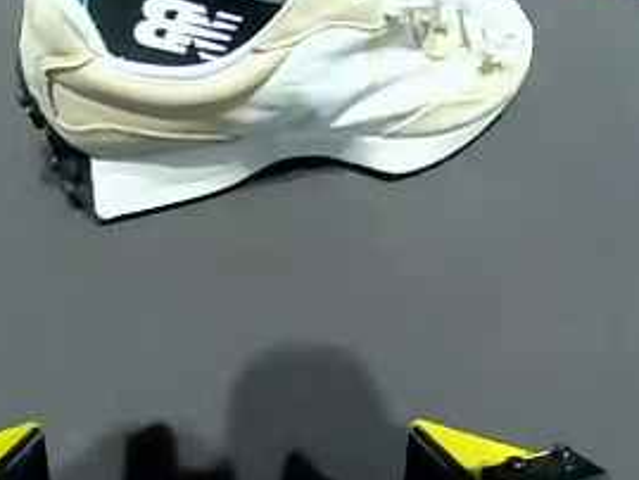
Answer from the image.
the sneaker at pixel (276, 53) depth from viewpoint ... 183 mm.
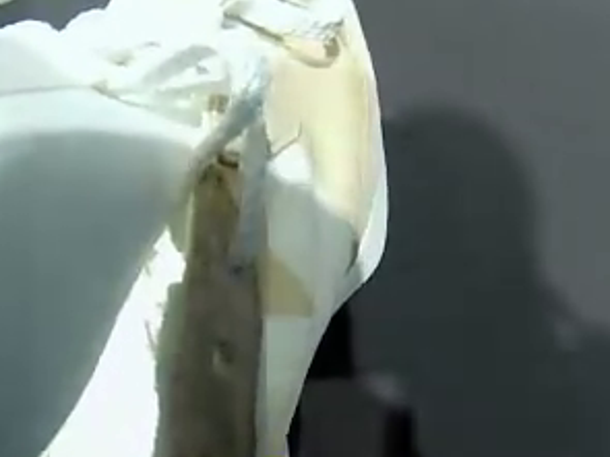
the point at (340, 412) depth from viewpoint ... 199 mm.
